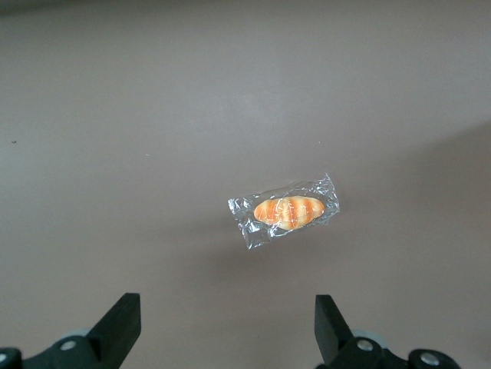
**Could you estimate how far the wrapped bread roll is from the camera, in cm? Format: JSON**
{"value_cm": 57}

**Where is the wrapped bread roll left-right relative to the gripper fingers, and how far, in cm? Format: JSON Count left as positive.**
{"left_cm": -9}

